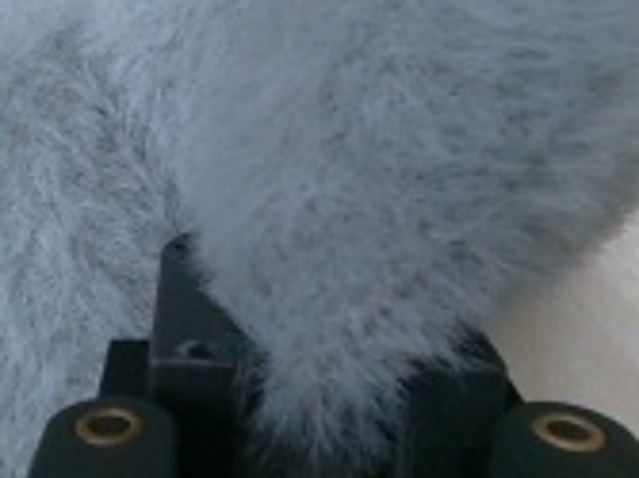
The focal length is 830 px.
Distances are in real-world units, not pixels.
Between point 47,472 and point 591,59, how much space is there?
0.066m

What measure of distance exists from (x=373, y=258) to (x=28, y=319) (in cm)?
4.9

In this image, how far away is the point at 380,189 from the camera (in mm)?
87

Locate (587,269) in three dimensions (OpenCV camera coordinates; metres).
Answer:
(0.045, 0.005, 0.150)

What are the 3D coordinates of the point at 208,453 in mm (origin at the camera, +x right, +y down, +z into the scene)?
(-11, 20, 78)

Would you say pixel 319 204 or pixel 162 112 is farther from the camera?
pixel 162 112

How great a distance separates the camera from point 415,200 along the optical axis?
0.086 metres

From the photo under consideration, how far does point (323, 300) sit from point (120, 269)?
0.031 m

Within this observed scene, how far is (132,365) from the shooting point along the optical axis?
87 millimetres

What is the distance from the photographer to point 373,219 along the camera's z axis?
8.6 cm

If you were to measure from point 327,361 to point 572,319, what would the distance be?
7.6 cm

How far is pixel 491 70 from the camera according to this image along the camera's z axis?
8.8 centimetres

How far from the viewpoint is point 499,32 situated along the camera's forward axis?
0.089 m

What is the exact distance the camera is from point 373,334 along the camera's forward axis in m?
0.084

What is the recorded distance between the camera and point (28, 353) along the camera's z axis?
0.343 feet

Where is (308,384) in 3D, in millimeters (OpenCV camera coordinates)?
(-1, 15, 84)

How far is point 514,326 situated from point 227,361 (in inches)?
3.16

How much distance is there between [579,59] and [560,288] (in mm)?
68

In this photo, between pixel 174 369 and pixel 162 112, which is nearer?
pixel 174 369

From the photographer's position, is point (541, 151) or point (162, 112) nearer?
point (541, 151)

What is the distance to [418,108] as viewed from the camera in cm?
8.8
